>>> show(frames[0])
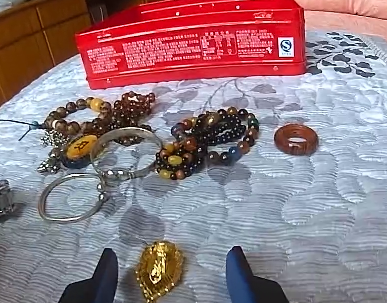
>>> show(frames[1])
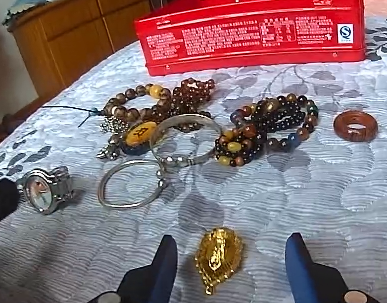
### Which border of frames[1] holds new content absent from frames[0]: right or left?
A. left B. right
A. left

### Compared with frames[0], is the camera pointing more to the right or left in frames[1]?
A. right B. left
B. left

